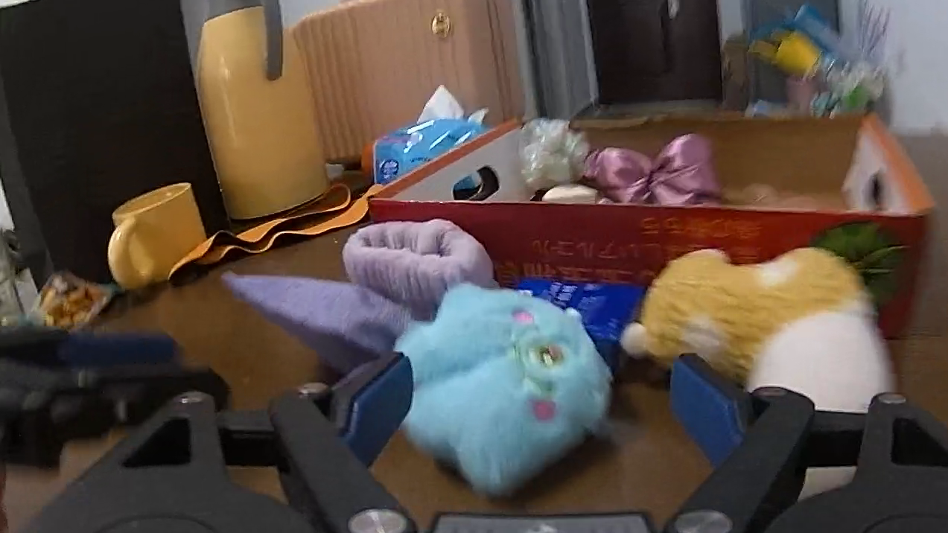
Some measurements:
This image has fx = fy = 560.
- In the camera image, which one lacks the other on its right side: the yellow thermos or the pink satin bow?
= the pink satin bow
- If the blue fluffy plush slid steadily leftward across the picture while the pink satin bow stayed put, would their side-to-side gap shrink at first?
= no
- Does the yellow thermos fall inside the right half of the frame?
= no
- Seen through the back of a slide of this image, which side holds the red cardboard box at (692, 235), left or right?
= left
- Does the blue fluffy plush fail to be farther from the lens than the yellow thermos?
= yes
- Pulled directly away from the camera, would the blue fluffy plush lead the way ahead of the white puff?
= no
